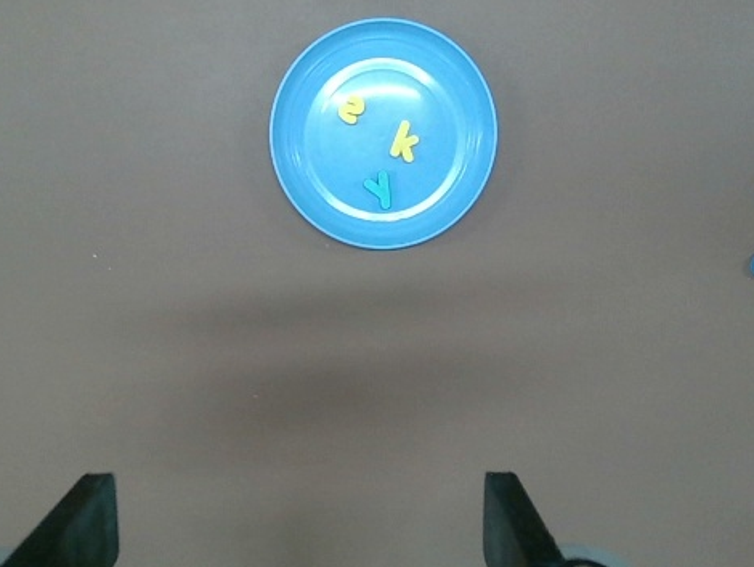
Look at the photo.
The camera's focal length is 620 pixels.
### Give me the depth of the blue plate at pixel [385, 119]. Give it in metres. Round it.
0.55

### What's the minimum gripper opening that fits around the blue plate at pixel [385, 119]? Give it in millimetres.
197

